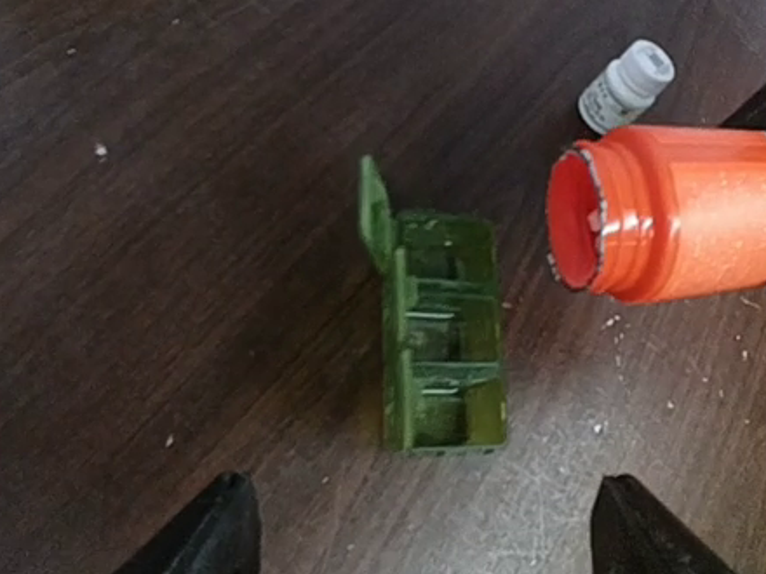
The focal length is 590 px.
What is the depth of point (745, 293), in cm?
29.0
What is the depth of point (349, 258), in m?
0.22
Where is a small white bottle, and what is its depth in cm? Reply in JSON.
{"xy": [632, 82], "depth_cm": 26.7}
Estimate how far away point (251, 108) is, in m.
0.24
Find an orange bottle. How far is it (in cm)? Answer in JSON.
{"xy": [662, 213], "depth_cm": 14.6}
